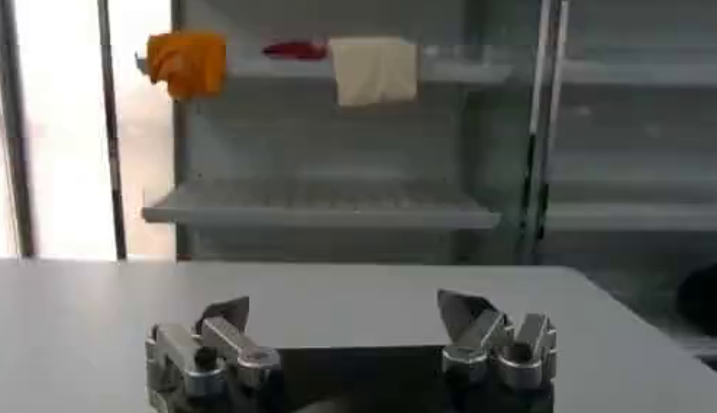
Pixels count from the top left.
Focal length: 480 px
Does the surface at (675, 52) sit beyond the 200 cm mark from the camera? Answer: No.
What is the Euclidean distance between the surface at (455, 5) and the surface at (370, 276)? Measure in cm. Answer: 116 cm.
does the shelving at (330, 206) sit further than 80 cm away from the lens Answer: Yes.
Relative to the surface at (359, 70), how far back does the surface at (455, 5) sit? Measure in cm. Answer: 36 cm.
